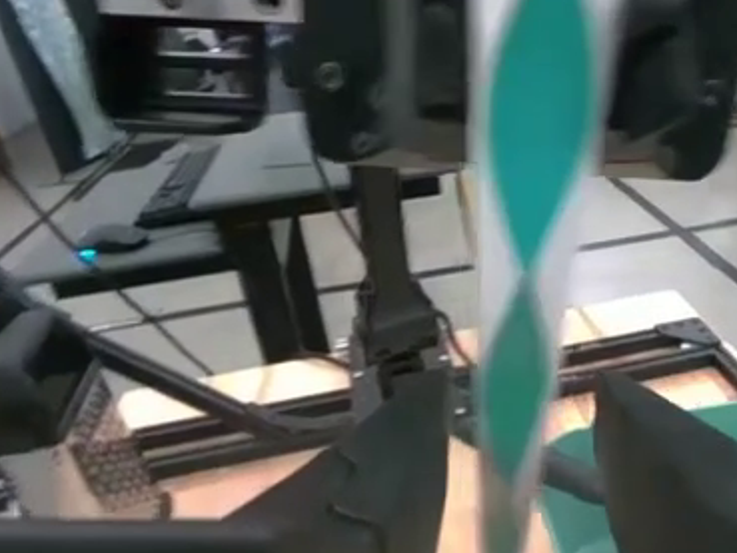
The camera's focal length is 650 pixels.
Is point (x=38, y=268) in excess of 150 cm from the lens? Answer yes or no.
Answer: No.
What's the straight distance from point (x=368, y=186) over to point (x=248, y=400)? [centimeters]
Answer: Straight-line distance, point (x=368, y=186) to point (x=248, y=400): 36.2 cm.
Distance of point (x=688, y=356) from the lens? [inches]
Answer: The camera sees point (x=688, y=356) at a depth of 28.1 in.
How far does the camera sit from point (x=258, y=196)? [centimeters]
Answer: The estimated depth of point (x=258, y=196) from the camera is 109.4 cm.
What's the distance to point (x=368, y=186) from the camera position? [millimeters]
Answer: Point (x=368, y=186) appears at a camera distance of 581 mm.
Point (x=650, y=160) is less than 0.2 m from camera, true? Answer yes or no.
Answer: Yes.
